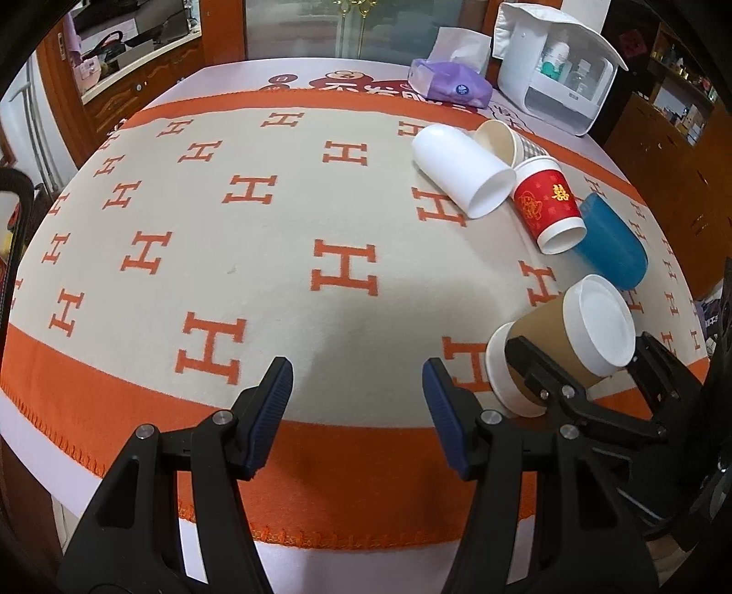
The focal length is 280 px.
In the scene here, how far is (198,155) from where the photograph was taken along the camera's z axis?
0.27 metres

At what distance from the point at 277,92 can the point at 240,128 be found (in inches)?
5.62

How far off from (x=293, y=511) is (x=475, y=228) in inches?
10.57

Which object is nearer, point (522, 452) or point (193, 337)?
point (522, 452)

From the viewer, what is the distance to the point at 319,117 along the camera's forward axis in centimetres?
33.3

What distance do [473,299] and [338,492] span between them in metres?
0.17

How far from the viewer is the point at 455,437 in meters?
0.08

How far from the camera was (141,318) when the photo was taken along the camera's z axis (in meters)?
0.17

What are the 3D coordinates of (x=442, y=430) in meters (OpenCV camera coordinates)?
(0.031, 0.053, 0.091)

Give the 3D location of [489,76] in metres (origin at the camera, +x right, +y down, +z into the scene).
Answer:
(0.360, -0.586, 0.552)

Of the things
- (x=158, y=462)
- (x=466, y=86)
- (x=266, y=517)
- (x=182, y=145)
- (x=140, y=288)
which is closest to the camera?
(x=158, y=462)

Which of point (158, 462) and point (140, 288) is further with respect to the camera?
point (140, 288)

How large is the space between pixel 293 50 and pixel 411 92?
0.41m

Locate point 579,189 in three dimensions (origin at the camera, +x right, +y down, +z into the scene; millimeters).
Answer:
(367, -165, 340)

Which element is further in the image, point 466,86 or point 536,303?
point 466,86

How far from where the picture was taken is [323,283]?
0.658 feet

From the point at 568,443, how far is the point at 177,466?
122 millimetres

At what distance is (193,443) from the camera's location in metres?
0.06

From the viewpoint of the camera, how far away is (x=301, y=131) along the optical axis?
307 millimetres

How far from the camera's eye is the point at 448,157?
0.746ft

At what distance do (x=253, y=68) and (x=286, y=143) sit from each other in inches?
16.92

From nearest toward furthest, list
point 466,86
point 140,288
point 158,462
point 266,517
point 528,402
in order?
1. point 158,462
2. point 266,517
3. point 528,402
4. point 140,288
5. point 466,86

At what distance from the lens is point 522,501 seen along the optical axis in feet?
0.42
